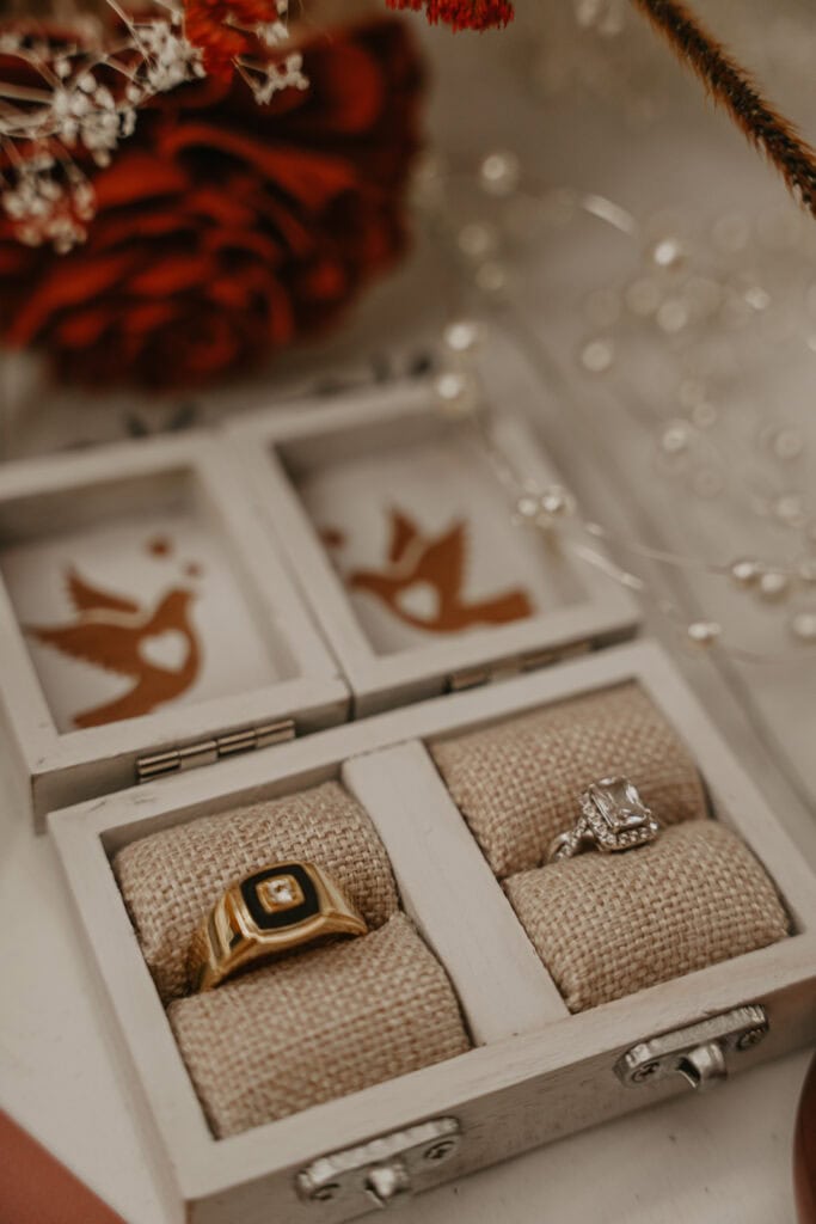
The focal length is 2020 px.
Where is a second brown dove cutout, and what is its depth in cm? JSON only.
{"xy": [437, 579], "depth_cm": 31.4}
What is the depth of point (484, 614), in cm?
31.0
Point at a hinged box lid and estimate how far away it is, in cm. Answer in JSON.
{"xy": [428, 537], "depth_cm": 32.1}
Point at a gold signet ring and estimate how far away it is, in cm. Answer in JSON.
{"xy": [268, 920], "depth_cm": 24.7}
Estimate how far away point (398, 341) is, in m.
0.357
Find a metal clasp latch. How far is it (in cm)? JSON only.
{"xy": [380, 1166], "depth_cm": 24.0}
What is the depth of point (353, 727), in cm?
27.8
